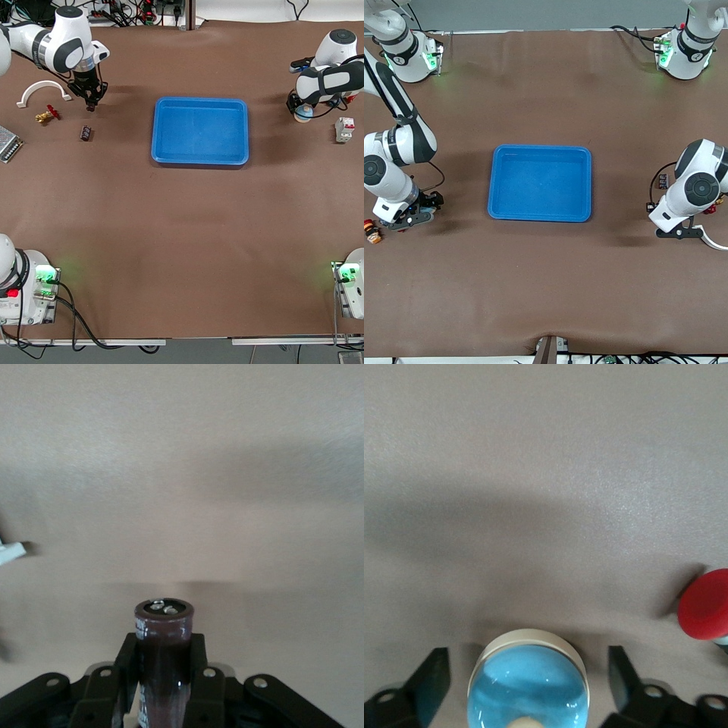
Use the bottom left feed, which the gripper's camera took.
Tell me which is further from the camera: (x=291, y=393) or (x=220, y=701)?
(x=291, y=393)

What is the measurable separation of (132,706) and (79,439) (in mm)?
191

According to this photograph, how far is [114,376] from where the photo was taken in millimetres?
161

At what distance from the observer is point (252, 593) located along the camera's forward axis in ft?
0.610

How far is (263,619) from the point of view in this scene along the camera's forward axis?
0.190 m

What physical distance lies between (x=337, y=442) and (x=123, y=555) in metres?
0.140

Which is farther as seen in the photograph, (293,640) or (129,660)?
(293,640)

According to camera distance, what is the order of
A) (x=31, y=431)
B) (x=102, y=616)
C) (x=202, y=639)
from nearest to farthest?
(x=202, y=639)
(x=31, y=431)
(x=102, y=616)

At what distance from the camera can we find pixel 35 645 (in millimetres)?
215

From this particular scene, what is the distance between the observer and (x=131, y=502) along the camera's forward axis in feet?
0.585

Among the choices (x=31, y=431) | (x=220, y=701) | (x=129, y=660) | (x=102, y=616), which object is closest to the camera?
(x=220, y=701)

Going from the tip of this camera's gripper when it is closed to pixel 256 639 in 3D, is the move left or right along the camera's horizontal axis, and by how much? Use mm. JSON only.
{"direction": "right", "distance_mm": 59}

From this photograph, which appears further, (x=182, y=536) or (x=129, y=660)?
(x=182, y=536)

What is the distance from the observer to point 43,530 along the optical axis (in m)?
0.190

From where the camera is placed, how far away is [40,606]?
0.673ft

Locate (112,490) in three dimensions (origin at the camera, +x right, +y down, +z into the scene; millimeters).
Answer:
(-42, -34, 178)

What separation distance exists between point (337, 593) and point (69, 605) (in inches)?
6.93

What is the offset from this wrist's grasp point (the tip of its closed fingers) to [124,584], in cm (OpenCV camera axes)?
(-2.8, -3.9, 3.0)

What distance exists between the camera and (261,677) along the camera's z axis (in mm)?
111

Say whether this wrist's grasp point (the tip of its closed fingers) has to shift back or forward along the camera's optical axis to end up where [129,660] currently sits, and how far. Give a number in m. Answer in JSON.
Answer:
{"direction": "back", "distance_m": 0.033}

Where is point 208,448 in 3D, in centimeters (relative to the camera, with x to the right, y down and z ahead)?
(1.5, -5.5, 16.5)

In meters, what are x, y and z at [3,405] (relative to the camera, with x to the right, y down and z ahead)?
(-0.104, -0.082, 0.171)

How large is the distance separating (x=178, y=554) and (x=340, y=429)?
113 mm

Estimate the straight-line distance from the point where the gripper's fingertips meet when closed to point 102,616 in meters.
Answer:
0.061

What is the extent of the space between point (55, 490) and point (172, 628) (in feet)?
0.374

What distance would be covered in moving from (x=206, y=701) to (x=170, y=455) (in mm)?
127

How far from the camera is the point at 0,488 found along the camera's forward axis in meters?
0.185
